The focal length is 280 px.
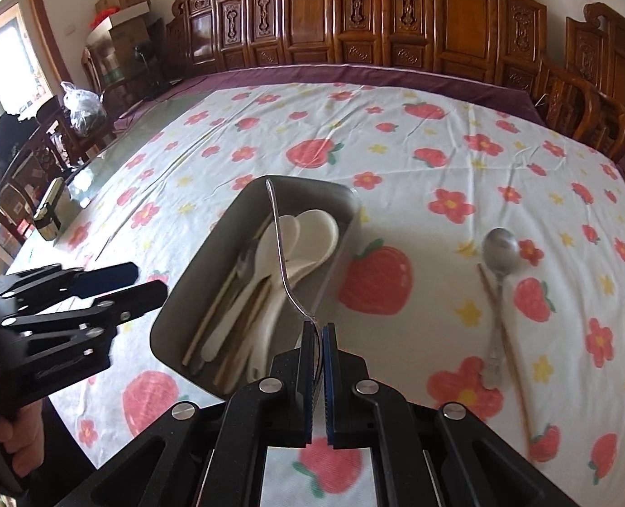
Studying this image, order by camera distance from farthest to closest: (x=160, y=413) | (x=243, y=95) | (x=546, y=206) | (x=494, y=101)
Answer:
(x=494, y=101) → (x=243, y=95) → (x=546, y=206) → (x=160, y=413)

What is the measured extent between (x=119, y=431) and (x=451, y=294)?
13.87 inches

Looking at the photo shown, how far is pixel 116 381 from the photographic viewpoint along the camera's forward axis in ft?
0.72

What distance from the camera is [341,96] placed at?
1.678 feet

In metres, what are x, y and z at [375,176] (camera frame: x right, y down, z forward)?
(0.080, -0.098, 0.338)

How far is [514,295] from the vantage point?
0.21m

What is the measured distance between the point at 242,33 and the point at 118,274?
1.53 m

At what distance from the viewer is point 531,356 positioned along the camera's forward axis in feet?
0.58

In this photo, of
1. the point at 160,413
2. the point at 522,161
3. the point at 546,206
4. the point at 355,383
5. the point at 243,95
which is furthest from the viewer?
the point at 243,95

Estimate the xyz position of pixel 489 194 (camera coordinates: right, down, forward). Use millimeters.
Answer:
(224, -77, 296)

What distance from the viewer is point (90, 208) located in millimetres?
437

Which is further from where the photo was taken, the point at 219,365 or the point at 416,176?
the point at 416,176

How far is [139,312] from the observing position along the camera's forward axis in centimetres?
13.9

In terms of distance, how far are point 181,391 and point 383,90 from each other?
62.8cm

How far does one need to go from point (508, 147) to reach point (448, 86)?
23.84 inches

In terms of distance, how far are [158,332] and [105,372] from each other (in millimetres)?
128

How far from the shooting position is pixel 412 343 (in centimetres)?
21.0

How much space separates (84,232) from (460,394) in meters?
0.60

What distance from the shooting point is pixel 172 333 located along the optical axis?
21.4 cm

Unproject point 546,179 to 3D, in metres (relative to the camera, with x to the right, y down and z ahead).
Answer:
(0.356, -0.117, 0.302)

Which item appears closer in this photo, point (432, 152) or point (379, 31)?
point (432, 152)

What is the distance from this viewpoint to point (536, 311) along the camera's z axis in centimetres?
20.0

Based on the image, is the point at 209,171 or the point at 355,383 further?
the point at 209,171
